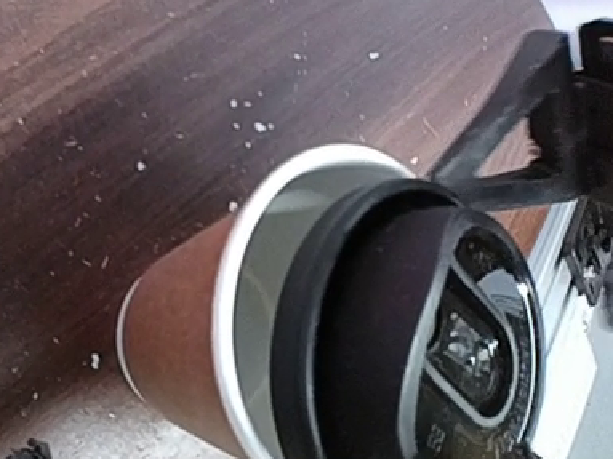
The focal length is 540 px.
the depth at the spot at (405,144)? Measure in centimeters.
29.8 centimeters
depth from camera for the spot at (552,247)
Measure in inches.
15.9 inches
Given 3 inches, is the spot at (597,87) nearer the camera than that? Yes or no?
no
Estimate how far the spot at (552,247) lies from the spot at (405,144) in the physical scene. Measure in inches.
7.4 inches
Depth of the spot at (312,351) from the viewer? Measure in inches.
3.8 inches
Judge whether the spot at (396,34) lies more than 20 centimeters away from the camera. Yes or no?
yes
